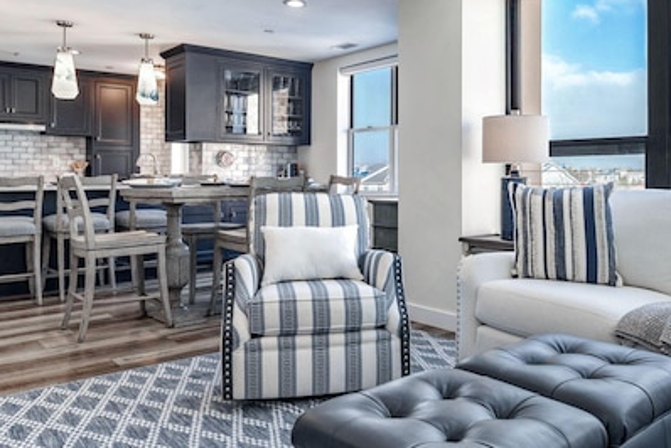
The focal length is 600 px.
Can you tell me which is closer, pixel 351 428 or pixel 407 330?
pixel 351 428

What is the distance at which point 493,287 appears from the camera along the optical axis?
2665mm

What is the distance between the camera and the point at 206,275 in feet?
19.2

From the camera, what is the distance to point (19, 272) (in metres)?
5.11

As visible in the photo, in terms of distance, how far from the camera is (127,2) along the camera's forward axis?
477 centimetres

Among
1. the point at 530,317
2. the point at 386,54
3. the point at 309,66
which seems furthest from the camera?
the point at 309,66

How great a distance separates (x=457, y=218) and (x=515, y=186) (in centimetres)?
76

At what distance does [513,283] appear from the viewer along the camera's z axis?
8.65ft

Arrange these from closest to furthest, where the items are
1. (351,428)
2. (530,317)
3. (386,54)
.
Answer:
(351,428) → (530,317) → (386,54)

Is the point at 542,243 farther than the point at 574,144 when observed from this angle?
No

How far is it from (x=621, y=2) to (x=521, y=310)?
209 cm

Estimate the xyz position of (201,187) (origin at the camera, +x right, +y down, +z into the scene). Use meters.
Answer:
(-0.85, -0.24, 4.00)

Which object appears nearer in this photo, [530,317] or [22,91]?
[530,317]

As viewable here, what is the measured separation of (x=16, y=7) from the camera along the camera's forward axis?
4.98m

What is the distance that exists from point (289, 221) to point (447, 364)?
3.61ft

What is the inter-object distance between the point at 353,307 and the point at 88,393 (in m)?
1.25

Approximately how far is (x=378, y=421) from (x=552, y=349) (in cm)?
77

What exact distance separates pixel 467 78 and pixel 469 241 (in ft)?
3.41

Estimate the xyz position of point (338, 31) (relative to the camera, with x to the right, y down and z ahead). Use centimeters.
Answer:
(3, -179, 545)

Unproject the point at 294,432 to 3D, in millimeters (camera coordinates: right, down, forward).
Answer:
(-88, 473, 1436)

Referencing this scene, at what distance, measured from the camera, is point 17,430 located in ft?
8.17

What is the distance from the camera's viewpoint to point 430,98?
3.91m

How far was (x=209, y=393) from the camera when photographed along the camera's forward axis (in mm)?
2824
